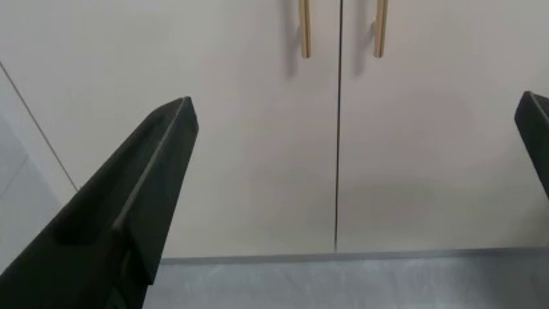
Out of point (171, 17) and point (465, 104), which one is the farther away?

Point (465, 104).

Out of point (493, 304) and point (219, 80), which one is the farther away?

Point (493, 304).

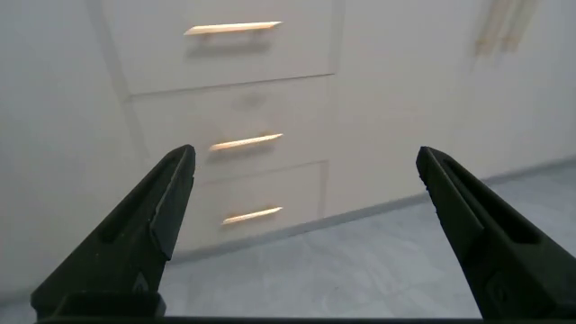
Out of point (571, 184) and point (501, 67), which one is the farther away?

Point (571, 184).

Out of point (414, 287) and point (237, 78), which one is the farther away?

Point (414, 287).

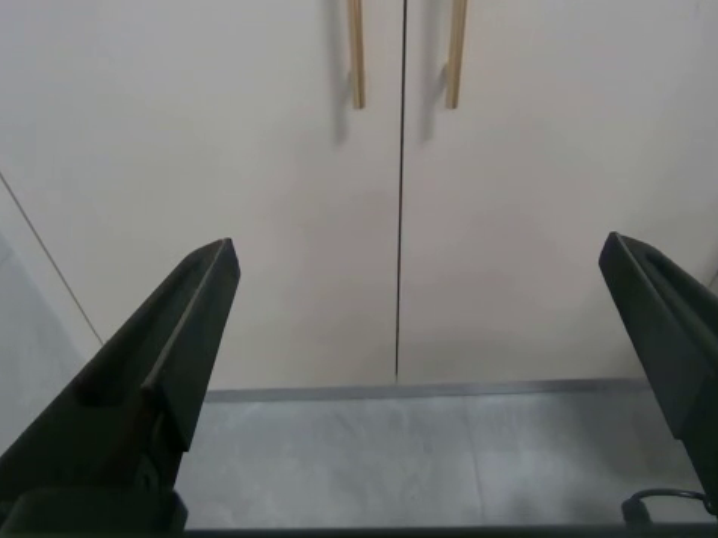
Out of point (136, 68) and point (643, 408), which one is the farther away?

Point (643, 408).

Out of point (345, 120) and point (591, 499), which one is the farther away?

Point (591, 499).

